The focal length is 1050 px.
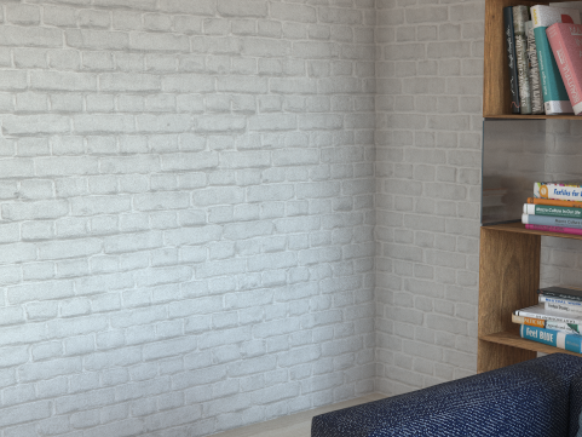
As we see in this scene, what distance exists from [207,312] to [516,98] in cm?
153

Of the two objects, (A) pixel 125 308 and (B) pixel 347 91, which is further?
(B) pixel 347 91

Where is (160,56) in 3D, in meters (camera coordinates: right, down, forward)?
(-0.49, -0.61, 4.18)

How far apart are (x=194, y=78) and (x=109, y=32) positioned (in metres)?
0.39

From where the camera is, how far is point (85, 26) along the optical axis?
3.98 m

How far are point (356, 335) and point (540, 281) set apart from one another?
105 cm

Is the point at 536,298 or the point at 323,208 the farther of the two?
the point at 323,208

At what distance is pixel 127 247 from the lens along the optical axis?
4143mm

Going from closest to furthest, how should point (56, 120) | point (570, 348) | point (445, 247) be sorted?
point (570, 348), point (56, 120), point (445, 247)

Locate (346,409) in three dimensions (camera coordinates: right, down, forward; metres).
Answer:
(0.14, 0.47, 2.57)

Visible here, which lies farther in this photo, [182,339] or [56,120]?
[182,339]

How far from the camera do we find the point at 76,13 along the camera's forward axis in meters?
3.96

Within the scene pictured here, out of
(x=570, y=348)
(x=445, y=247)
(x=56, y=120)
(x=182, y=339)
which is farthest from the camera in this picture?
(x=445, y=247)

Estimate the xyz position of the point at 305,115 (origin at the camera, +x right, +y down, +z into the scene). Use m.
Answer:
(0.07, -0.44, 4.64)

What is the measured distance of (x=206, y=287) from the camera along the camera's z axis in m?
4.38

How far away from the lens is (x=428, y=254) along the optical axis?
4703 mm

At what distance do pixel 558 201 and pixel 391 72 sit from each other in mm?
1347

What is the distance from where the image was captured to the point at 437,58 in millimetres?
4583

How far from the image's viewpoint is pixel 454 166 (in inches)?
179

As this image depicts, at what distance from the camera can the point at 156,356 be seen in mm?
4255

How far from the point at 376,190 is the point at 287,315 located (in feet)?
2.45

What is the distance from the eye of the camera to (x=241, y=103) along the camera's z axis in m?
4.42

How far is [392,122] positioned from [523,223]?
40.6 inches
